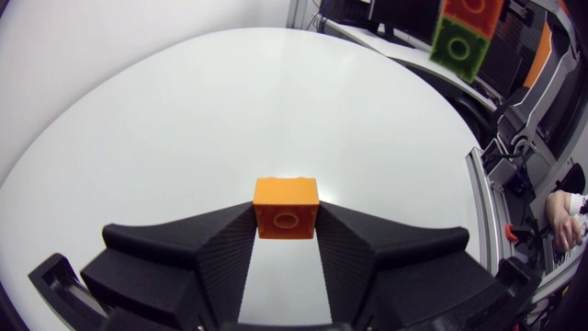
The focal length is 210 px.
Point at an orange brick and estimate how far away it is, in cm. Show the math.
Location: (287, 196)
Opposite edges: (254, 208), (317, 208)
Size in the image = 317 - 254 = 63 px
Real size ≈ 2.9 cm
Distance = focal length * real size / size in the image = 210 * 2.9 / 63 = 9.7 cm
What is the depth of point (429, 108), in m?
0.481
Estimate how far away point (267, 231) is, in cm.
10.1
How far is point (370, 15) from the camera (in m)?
0.948
